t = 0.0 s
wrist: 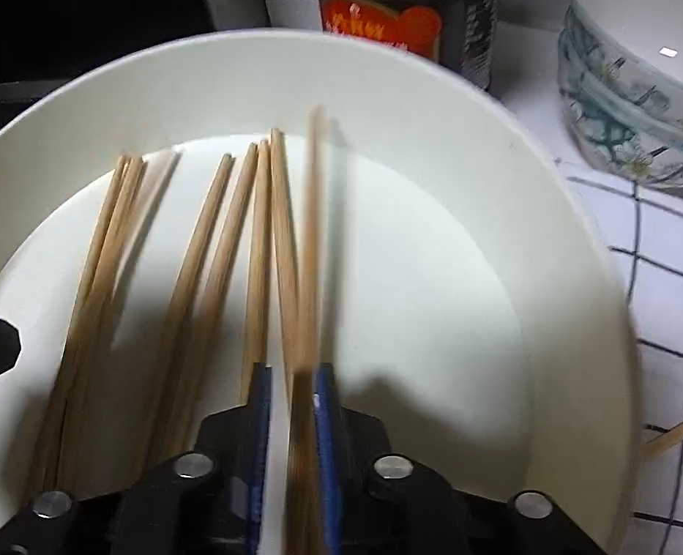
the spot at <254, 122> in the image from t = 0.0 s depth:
0.213 m.
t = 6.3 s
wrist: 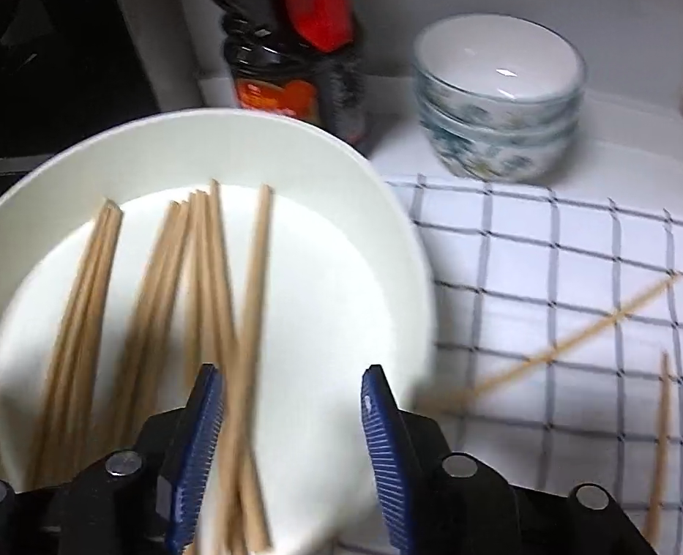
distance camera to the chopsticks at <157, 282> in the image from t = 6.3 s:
0.254 m.
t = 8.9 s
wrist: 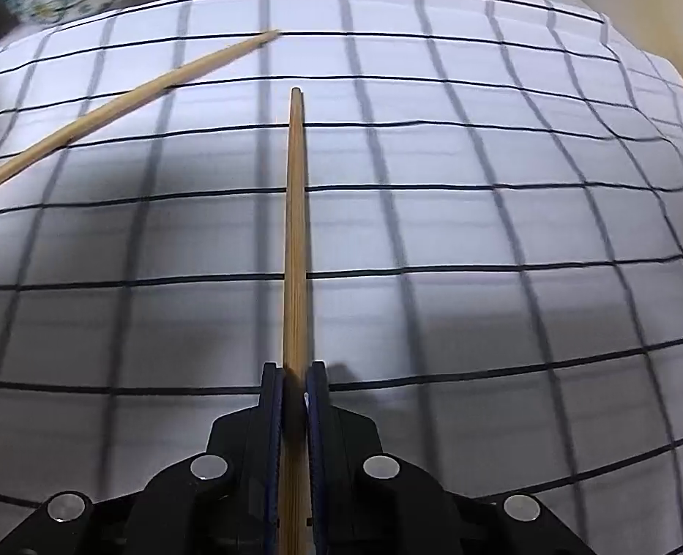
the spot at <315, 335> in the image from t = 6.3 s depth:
0.230 m.
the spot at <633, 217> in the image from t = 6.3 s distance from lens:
0.266 m.
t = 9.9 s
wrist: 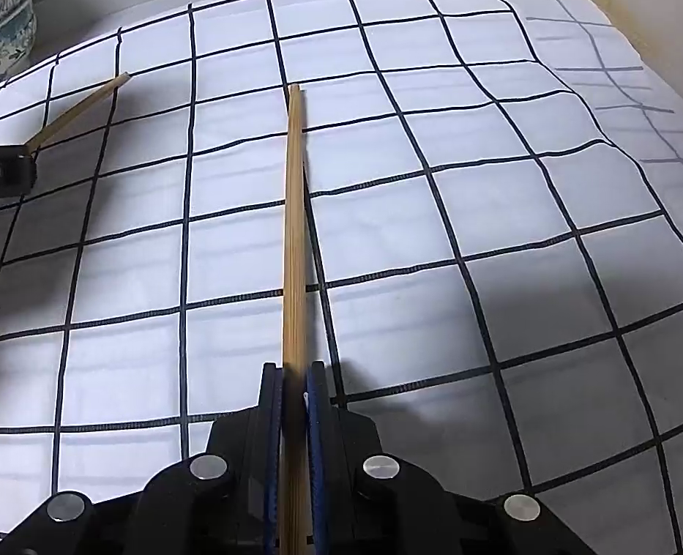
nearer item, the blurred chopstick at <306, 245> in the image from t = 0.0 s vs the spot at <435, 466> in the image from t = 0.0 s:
The spot at <435, 466> in the image from t = 0.0 s.
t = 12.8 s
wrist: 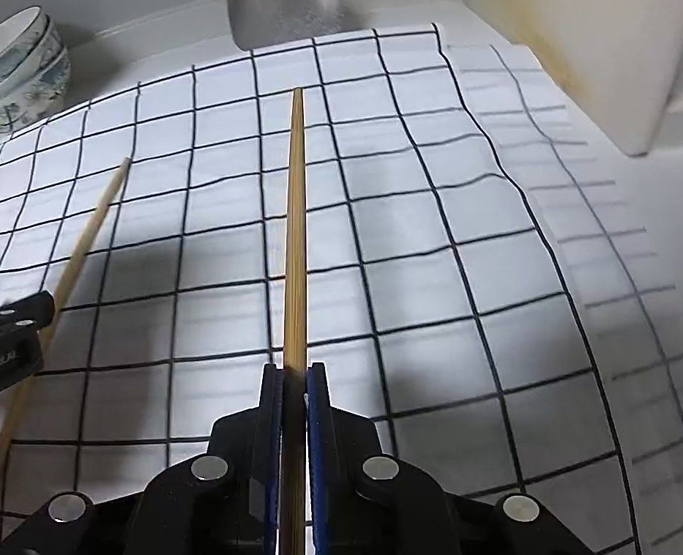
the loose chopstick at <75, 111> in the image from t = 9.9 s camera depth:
0.208 m.
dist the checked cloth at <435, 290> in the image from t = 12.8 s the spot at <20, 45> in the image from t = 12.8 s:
0.368 m.
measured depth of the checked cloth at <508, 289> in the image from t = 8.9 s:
0.153 m.
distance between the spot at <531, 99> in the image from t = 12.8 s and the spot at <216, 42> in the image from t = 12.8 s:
0.300 m.
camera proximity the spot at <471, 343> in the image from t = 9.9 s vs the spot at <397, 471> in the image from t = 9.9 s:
The spot at <397, 471> in the image from t = 9.9 s.
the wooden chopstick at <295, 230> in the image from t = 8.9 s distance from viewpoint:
0.155 m.
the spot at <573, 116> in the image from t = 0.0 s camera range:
0.209 m.
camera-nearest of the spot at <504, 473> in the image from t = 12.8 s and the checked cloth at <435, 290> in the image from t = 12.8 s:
The spot at <504, 473> in the image from t = 12.8 s.
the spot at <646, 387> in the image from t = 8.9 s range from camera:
0.135 m.
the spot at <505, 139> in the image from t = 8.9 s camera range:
0.197 m.
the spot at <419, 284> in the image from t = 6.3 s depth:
0.174 m.
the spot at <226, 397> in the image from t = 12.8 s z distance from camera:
0.186 m.
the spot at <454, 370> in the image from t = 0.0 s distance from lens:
0.158 m.
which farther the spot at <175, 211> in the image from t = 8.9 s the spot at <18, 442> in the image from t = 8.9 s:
The spot at <175, 211> in the image from t = 8.9 s.
